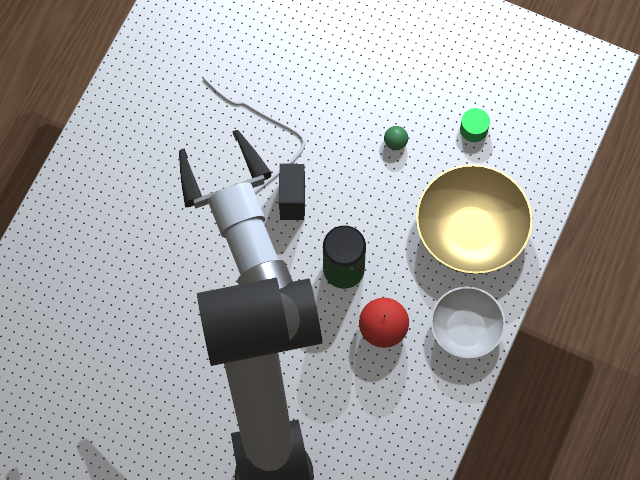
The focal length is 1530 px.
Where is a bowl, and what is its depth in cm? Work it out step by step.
Pixel: (474, 219)
Opposite edges: (434, 179), (513, 258)
Apparent span = sqrt((513 - 434)**2 + (258 - 179)**2) = 112 px
Real span ~ 18.0 cm
Distance = focal length * real span / apparent span = 1530 * 18.0 / 112 = 245.9 cm
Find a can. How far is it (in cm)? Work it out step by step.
Pixel: (344, 256)
Opposite edges: (323, 257), (365, 257)
Apparent span = 365 - 323 = 42 px
Real span ~ 6.4 cm
Distance = focal length * real span / apparent span = 1530 * 6.4 / 42 = 233.1 cm
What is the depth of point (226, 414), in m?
2.369
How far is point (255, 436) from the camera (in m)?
2.042
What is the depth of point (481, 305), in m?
2.410
